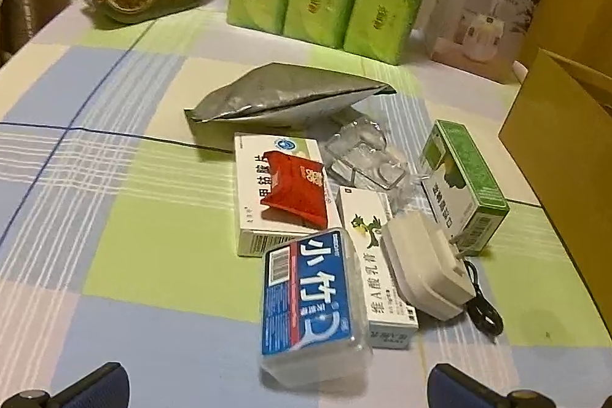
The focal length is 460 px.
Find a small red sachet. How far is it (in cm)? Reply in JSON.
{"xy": [296, 185], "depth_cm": 30.5}
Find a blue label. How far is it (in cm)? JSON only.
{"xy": [311, 308], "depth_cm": 23.1}
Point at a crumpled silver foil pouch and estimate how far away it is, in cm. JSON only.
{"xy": [281, 101], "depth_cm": 36.9}
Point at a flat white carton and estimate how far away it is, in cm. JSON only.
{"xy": [251, 208], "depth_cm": 30.7}
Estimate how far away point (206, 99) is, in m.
0.384
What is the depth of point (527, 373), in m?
0.284
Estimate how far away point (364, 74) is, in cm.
54.4
